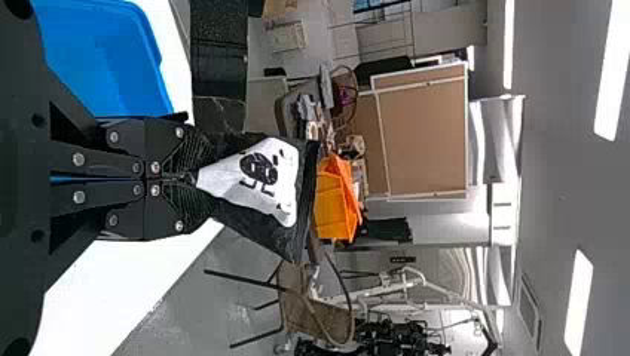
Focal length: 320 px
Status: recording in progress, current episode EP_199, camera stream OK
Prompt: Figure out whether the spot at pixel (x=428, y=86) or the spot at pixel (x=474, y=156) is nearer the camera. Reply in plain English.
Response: The spot at pixel (x=428, y=86) is closest.

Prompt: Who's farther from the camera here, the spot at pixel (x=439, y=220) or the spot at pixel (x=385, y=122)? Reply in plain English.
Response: It's the spot at pixel (x=439, y=220).

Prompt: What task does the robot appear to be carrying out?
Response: Picking up and moving an item

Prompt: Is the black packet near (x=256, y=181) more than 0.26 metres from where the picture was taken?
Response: no

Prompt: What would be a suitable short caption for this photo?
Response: Robot gripper in a lab

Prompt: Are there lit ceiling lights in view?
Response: Yes, there are bright lights on the ceiling.

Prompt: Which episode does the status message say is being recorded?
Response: EP_199

